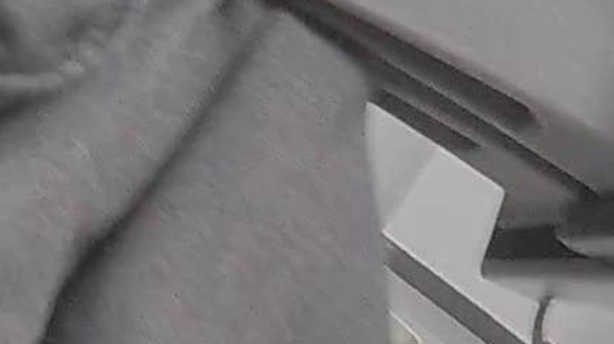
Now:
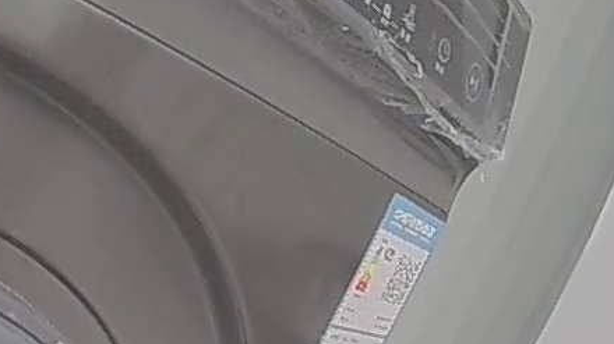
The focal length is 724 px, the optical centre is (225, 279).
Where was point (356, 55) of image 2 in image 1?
out of view
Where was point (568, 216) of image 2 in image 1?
out of view
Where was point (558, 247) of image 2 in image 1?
hidden
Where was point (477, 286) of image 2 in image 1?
hidden
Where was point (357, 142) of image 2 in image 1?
out of view
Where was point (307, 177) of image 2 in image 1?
out of view
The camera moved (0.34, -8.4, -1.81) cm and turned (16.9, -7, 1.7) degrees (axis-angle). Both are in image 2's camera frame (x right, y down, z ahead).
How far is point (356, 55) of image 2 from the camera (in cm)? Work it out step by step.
Same point in image 1: out of view, so can't triangulate
Depth ≈ 27.9 cm
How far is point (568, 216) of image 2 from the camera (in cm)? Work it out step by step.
Same point in image 1: out of view, so can't triangulate
Depth ≈ 208.1 cm
